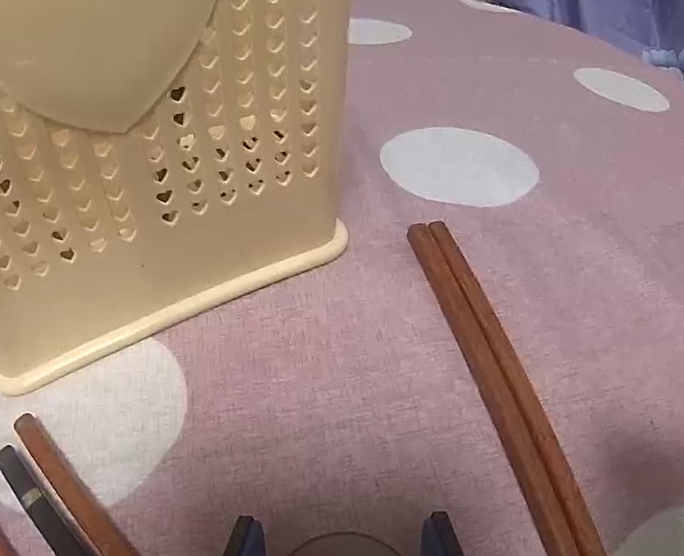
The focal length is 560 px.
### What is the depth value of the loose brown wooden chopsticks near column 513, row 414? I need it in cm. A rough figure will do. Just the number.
14

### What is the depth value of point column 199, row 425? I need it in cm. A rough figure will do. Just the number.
14

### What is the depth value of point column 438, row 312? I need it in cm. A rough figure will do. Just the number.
18

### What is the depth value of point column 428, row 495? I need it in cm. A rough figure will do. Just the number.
13

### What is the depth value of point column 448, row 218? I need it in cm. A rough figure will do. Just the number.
21

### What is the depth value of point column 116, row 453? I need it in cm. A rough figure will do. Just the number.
14

